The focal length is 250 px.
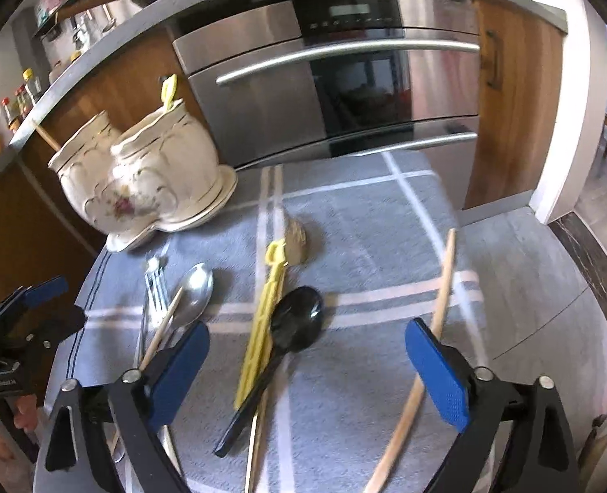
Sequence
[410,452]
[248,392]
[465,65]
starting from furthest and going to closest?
1. [465,65]
2. [248,392]
3. [410,452]

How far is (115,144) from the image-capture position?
17.4 cm

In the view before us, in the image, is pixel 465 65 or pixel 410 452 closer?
pixel 410 452

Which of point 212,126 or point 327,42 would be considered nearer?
point 327,42

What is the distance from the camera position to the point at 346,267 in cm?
17.1

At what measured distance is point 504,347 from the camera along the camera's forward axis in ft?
1.593

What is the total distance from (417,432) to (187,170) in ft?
0.793

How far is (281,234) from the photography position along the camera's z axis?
20.8 centimetres

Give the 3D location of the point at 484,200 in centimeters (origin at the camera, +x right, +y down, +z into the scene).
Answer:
(58.7, -15.6, 66.1)

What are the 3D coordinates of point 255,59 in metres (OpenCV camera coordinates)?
(-0.079, -0.310, 0.330)

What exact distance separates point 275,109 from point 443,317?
0.419 m

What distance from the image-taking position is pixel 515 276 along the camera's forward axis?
23.39 inches

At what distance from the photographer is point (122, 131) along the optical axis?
0.353m

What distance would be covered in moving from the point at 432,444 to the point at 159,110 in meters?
0.335

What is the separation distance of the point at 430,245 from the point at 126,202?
0.263m

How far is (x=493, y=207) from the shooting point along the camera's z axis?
69.6 centimetres

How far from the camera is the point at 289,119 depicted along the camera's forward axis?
0.424 metres
